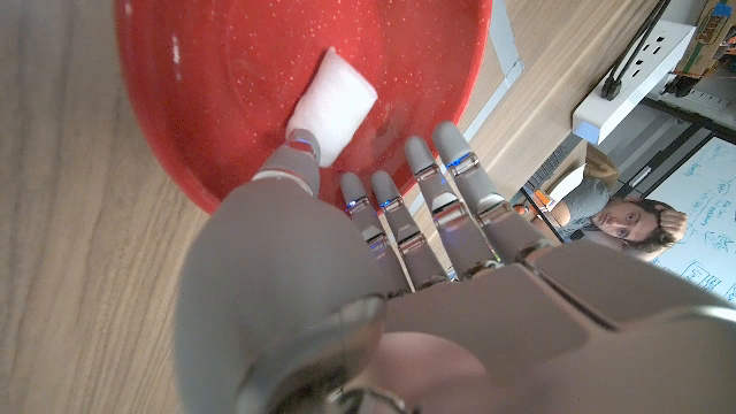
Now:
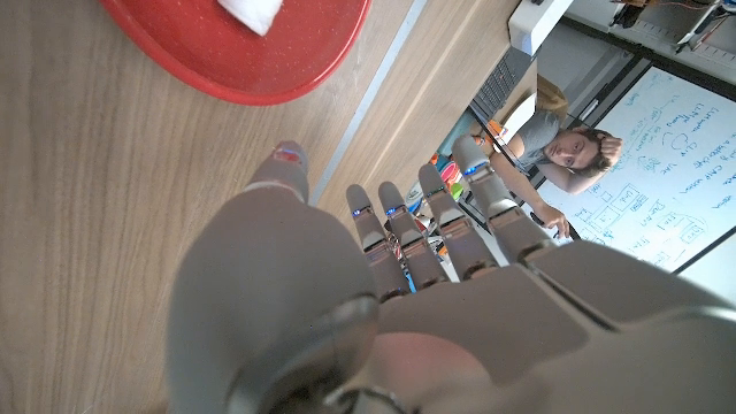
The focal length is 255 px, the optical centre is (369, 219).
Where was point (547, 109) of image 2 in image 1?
[596, 177]
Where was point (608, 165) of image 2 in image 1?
[672, 240]
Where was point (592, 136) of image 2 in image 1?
[649, 206]
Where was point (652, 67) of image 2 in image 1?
[714, 137]
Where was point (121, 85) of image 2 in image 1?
[183, 213]
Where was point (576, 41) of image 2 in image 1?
hidden
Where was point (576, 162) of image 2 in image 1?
[632, 234]
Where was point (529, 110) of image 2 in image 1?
[577, 179]
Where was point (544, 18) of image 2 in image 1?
[617, 112]
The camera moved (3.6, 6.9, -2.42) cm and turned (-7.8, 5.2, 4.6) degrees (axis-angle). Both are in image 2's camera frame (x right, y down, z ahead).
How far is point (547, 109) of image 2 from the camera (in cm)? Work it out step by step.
In image 1: (596, 177)
Lens distortion: small, but non-square pixels can throw off triangulation
Depth by eye ≈ 114.7 cm
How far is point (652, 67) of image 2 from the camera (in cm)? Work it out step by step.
In image 1: (714, 137)
Lens distortion: small, but non-square pixels can throw off triangulation
Depth by eye ≈ 139.2 cm
